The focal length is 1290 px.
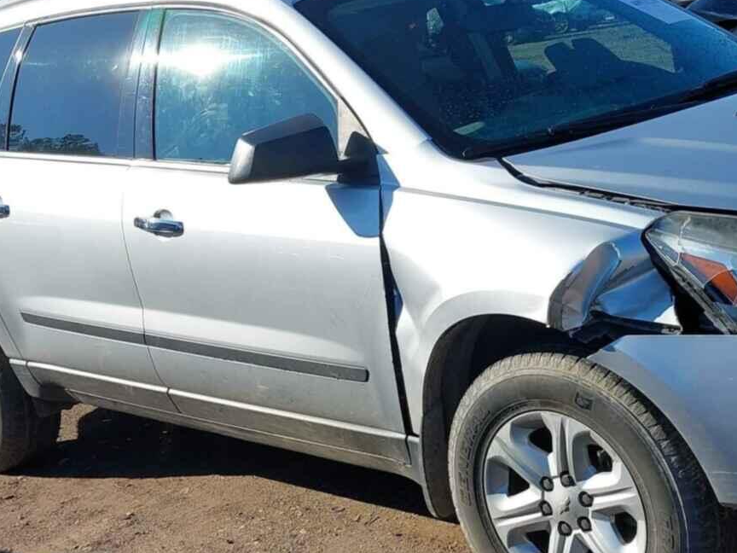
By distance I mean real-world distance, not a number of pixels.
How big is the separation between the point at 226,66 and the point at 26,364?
159 cm

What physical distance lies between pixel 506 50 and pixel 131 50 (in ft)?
4.25

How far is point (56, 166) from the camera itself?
465 cm

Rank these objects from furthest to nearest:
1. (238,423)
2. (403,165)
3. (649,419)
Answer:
1. (238,423)
2. (403,165)
3. (649,419)

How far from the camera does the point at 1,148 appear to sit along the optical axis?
4.97m

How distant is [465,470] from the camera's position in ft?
11.2

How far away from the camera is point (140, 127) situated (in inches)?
171

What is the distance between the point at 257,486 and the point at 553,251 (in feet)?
7.18

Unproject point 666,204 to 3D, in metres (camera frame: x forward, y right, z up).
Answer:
(3.06, 0.72, 0.17)

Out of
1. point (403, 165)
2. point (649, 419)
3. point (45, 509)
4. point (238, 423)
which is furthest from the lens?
point (45, 509)

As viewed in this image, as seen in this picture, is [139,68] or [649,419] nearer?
[649,419]

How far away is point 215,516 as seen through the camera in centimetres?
473

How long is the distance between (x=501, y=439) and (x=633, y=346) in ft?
1.67

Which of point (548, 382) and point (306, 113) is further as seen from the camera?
point (306, 113)

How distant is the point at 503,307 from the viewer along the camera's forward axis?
3.23 metres

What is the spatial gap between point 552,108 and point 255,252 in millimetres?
977

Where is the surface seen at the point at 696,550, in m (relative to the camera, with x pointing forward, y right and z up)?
(2.99, 0.78, -0.65)

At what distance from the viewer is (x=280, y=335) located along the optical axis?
3.91 meters

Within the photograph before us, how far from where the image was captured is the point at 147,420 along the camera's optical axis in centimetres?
606

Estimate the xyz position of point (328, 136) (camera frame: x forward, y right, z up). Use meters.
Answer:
(3.59, -0.10, 0.38)

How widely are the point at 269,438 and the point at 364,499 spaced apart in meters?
0.57

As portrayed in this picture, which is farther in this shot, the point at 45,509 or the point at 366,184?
the point at 45,509

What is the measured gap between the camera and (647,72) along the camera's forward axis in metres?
4.03
